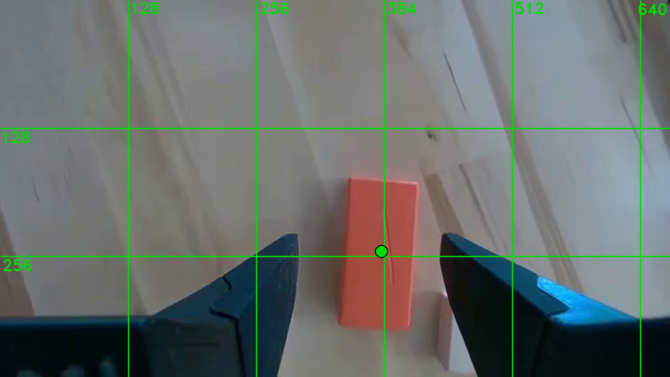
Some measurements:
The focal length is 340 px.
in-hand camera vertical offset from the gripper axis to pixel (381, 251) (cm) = down: 1.5
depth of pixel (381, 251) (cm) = 13.5
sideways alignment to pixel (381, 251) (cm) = right: 0.5
